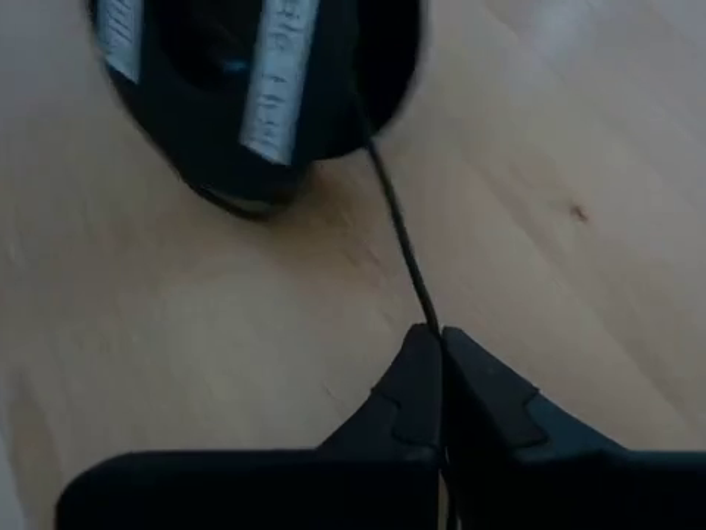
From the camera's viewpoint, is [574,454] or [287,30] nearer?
[574,454]

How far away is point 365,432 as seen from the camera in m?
0.06

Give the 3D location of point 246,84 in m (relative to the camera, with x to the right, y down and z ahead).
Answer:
(-0.027, -0.046, 0.125)

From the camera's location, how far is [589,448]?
5.4cm

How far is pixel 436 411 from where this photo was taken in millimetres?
66

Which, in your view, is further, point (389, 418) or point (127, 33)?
point (127, 33)

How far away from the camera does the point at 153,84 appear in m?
0.14

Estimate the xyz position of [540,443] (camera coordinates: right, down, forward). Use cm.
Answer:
(2.3, 2.2, 5.6)

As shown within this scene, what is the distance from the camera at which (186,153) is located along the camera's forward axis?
14.3 centimetres

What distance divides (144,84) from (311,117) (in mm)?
55

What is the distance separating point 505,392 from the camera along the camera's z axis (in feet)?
0.23

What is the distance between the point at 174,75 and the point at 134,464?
12.4 cm

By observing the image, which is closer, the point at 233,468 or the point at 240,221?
the point at 233,468

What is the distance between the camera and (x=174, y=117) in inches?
5.53

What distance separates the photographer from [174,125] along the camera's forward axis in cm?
14.2

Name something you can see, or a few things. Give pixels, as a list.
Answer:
- thin black cord (399,234)

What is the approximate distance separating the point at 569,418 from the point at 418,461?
0.04m
